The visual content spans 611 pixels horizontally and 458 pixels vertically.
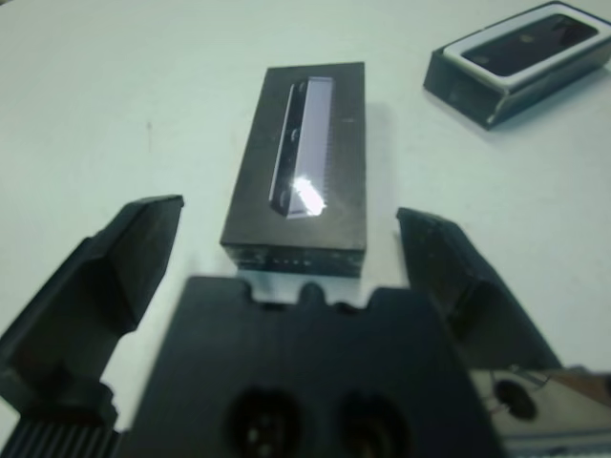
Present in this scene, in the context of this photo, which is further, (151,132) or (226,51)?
(226,51)

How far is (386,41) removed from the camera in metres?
0.193

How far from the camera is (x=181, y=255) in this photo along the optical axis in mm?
129

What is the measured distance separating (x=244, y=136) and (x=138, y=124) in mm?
76

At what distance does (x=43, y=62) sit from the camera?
255 millimetres

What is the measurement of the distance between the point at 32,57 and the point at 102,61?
0.100 metres

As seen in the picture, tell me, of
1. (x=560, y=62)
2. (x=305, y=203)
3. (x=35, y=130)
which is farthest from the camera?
(x=35, y=130)

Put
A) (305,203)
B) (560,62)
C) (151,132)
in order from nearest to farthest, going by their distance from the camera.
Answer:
(305,203) → (560,62) → (151,132)

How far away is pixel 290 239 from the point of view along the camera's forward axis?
97mm

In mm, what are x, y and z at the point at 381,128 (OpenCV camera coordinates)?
(50, -55, 152)

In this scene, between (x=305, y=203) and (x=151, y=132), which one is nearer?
(x=305, y=203)

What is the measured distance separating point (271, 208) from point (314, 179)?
0.067 feet

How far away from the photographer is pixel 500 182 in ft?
0.411

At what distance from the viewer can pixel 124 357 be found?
109mm

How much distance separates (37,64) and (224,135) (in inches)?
9.37

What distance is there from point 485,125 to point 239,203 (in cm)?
12.8

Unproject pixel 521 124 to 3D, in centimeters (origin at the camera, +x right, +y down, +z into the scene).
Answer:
(11.7, -5.3, 14.0)

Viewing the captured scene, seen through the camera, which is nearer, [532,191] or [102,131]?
[532,191]

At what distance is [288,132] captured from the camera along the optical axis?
123 millimetres

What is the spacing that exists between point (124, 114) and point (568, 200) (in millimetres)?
251

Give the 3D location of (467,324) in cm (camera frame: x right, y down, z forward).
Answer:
(4.7, 2.5, 7.4)

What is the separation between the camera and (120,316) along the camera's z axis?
7.9 centimetres

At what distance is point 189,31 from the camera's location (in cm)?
24.0
